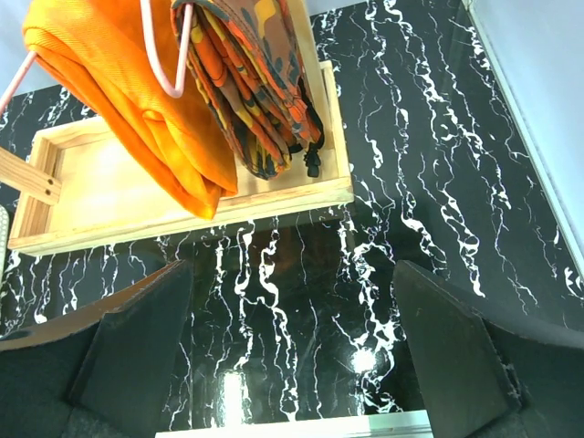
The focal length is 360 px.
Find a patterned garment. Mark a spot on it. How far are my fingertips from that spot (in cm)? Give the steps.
Where the fingertips would meet: at (291, 269), depth ≈ 14.9 cm
Patterned garment: at (244, 54), depth ≈ 28.2 cm
Ahead = object depth - fingertip depth = 28.2 - 14.9 = 13.3 cm
Right of the fingertips ≈ -3.9 cm
Down from the fingertips ≈ -15.3 cm
Distance = √(ahead² + right² + down²) = √(13.3² + (-3.9)² + (-15.3)²) = 20.6 cm
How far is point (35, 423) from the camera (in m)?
0.064
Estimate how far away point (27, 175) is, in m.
0.602
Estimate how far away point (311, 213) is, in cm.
54.2
